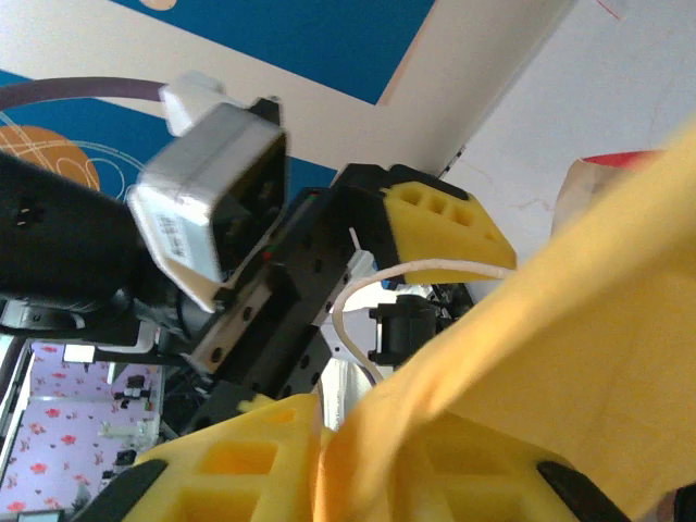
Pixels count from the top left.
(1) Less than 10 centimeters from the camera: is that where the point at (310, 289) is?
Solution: No
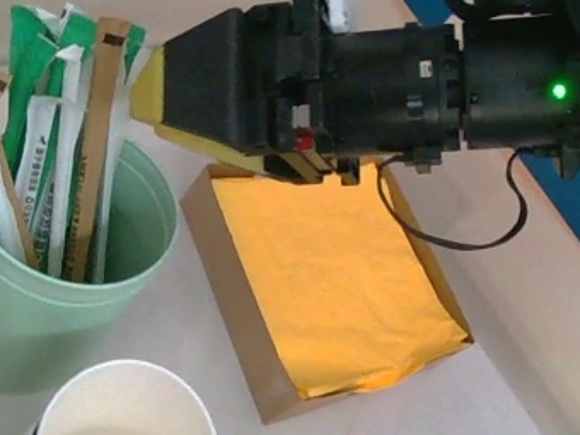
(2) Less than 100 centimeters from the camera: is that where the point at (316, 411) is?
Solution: Yes
